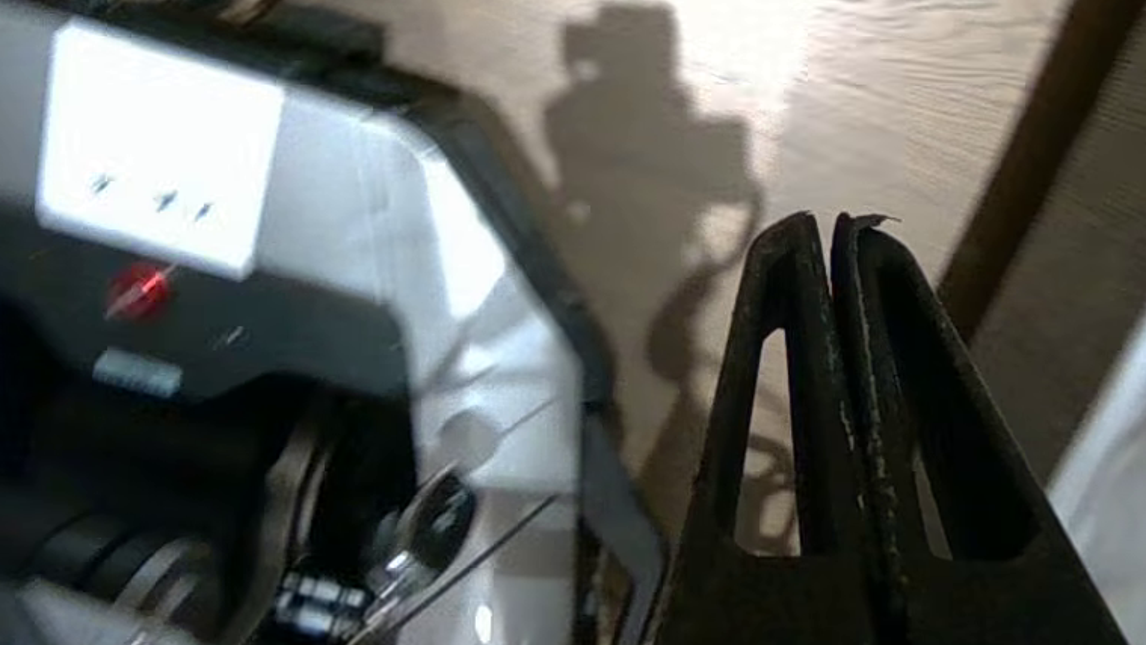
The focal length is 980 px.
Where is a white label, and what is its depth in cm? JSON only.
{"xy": [157, 145], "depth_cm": 50.1}
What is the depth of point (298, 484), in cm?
61.7
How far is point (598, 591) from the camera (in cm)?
60.9
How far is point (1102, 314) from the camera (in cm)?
52.6
